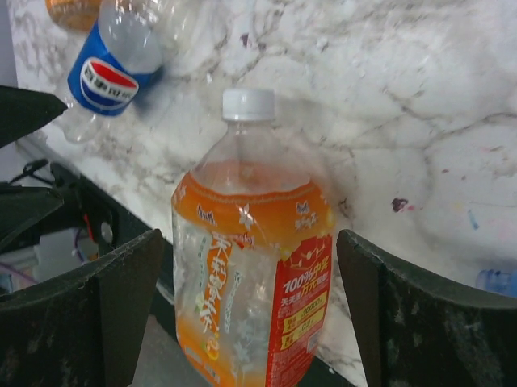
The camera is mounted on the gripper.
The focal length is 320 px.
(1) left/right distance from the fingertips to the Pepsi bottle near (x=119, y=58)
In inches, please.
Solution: 4.2 to the left
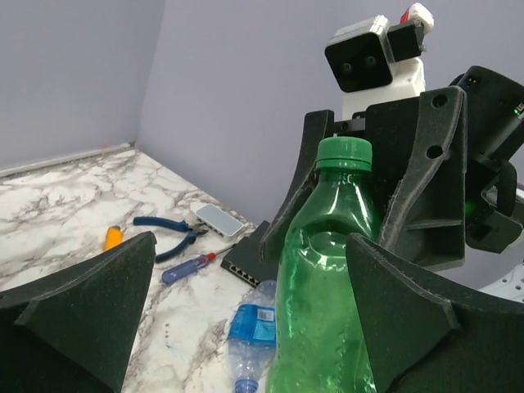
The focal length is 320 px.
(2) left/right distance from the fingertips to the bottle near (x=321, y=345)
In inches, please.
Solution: 1.3 to the right
